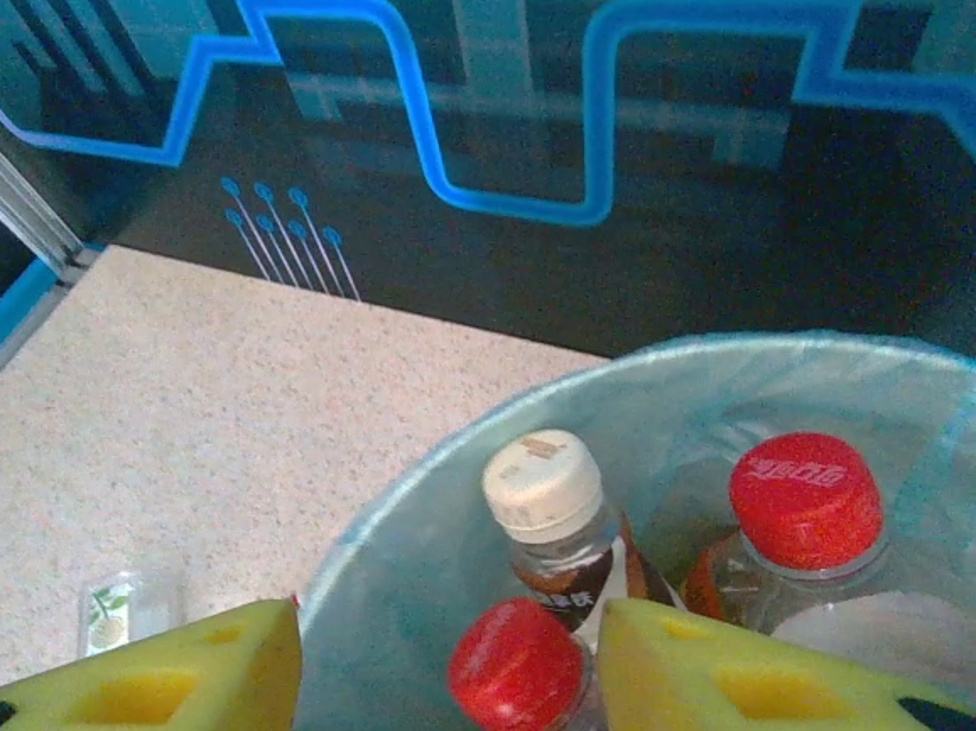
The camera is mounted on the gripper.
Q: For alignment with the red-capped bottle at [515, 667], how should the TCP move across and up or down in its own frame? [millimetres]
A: 16 millimetres to the right, 48 millimetres down
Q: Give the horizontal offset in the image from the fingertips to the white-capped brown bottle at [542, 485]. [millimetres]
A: 27 millimetres to the right
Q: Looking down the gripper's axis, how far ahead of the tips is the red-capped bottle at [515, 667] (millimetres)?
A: 35 millimetres
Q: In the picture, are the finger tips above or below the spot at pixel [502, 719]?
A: above
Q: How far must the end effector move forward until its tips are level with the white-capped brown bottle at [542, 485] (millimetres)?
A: 83 millimetres
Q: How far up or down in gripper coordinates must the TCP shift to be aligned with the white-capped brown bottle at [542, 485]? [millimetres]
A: 32 millimetres down
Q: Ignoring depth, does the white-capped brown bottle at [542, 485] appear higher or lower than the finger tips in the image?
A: higher
